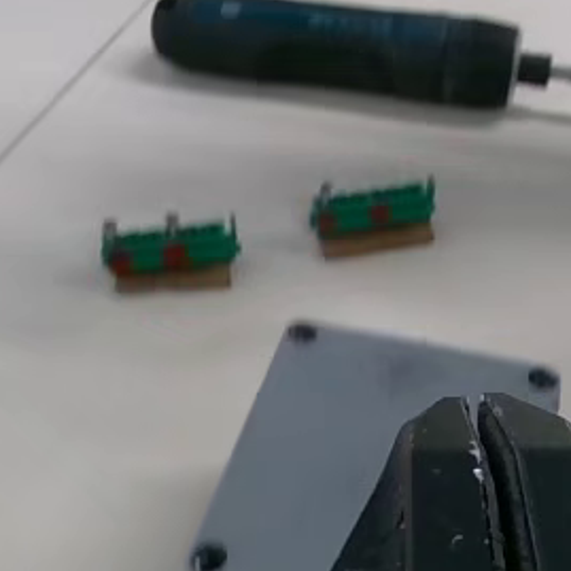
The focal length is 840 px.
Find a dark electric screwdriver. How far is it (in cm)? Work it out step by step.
Pixel: (414, 56)
Opposite edges: (402, 96), (411, 14)
Apparent size = √((411 - 402)² + (96 - 14)²) = 82 px
Actual size ≈ 3.7 cm
Distance = focal length · actual size / apparent size = 840 · 3.7 / 82 = 37.9 cm
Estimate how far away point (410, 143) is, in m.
0.379
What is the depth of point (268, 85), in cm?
40.9
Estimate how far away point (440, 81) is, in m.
0.389
